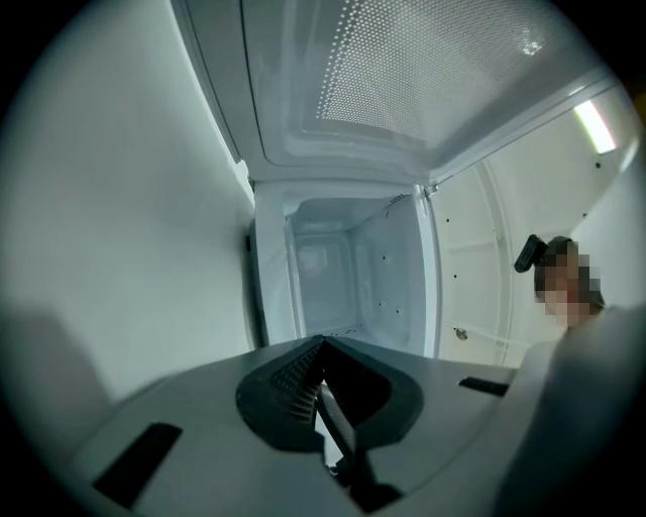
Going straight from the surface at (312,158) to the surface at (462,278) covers 23.3 cm.
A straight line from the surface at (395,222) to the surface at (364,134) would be 18.8 cm long.
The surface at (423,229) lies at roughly 19.1 cm from the camera.
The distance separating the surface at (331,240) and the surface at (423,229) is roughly 27.1 cm.
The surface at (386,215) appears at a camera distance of 28.0 cm.
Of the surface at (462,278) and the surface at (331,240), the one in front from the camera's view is the surface at (462,278).
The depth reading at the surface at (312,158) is 11.7 cm.
